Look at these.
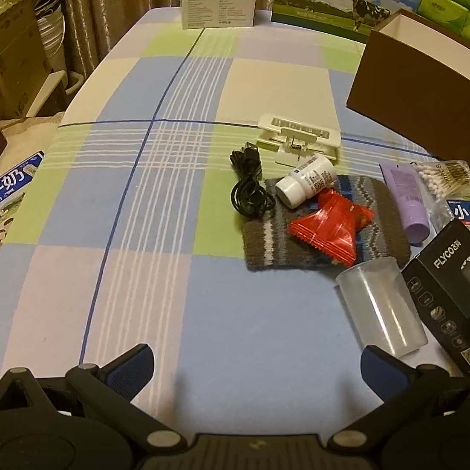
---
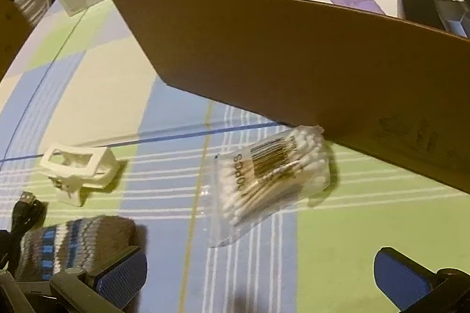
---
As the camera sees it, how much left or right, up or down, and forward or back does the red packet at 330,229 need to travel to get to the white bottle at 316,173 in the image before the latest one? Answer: 0.5 centimetres left / 4.7 centimetres up / 2.1 centimetres forward.
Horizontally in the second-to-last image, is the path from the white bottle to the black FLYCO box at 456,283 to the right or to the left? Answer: Right.
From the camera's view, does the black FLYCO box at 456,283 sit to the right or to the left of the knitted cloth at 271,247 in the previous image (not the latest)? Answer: Right.
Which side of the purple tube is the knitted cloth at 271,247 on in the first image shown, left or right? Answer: Left.
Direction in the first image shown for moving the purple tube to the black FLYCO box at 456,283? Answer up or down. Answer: Down.
